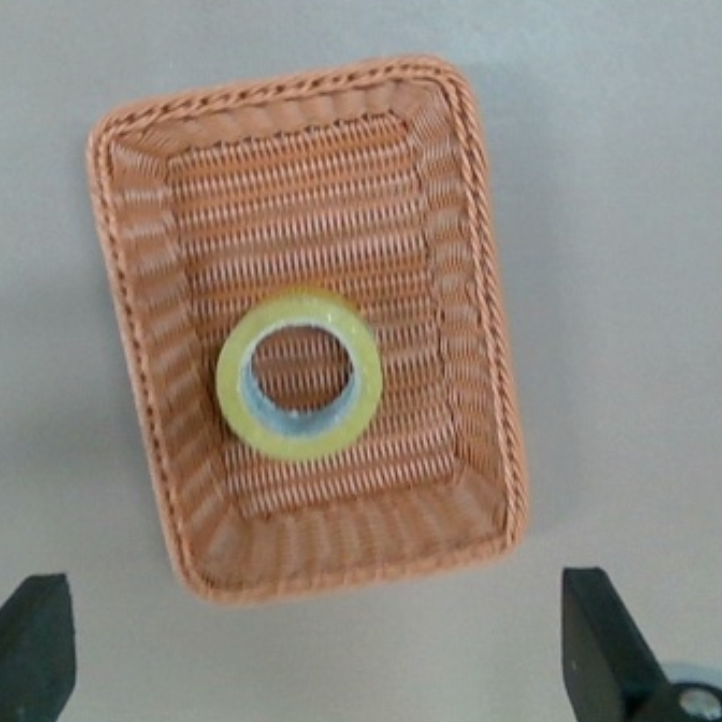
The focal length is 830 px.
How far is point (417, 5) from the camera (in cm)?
55.3
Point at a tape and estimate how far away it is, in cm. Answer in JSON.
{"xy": [289, 435], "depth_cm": 57.3}
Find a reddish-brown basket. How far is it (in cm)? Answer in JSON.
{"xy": [336, 181], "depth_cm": 56.7}
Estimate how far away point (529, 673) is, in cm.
64.0
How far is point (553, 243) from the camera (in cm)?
58.4
